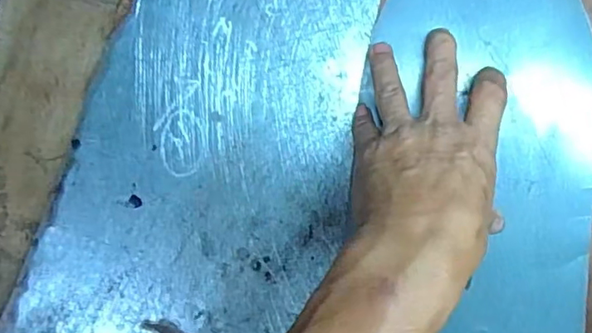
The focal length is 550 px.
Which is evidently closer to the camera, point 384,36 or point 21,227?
point 384,36

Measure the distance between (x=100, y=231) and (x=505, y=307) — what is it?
28.6 centimetres

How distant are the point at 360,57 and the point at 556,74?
0.124 meters

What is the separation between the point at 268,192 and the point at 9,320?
217 millimetres

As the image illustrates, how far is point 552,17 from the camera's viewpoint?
0.337 meters

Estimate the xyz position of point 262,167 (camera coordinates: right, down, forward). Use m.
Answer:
(-0.022, 0.001, 0.378)

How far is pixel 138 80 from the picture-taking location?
1.264ft

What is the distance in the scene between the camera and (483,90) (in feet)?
1.010

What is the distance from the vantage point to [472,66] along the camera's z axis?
1.139 ft

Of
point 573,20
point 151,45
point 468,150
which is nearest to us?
point 468,150

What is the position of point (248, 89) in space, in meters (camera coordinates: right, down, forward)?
(-0.032, -0.052, 0.376)

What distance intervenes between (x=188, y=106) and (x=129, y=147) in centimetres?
5.2

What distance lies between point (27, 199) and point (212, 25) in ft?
0.620

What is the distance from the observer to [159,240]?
394mm

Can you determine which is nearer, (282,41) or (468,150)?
(468,150)

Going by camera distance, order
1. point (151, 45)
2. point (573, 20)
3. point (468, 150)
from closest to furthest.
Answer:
point (468, 150) → point (573, 20) → point (151, 45)

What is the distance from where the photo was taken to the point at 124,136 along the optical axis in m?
0.390

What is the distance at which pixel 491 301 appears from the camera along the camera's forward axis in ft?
1.171

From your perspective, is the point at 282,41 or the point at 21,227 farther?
the point at 21,227

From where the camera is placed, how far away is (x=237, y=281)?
0.386m

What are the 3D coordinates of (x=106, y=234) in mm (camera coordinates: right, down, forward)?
(-135, 49, 397)

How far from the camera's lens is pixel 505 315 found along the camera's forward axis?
35.6cm

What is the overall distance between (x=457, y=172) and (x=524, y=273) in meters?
0.127
